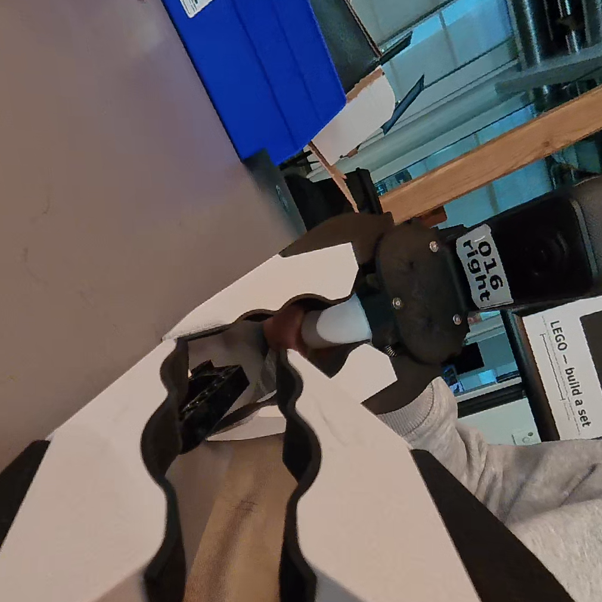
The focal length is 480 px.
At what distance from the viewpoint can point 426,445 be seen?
0.37 meters

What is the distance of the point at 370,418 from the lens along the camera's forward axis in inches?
3.99

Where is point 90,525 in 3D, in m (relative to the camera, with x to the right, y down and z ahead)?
(-0.034, 0.036, 0.067)

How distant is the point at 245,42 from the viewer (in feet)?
1.43

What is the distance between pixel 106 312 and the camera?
17.2cm

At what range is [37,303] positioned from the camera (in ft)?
0.46

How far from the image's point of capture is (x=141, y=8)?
37.2cm

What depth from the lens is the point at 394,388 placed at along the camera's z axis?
24.0cm

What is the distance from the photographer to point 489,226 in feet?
0.81

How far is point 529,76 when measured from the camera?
5.34 m
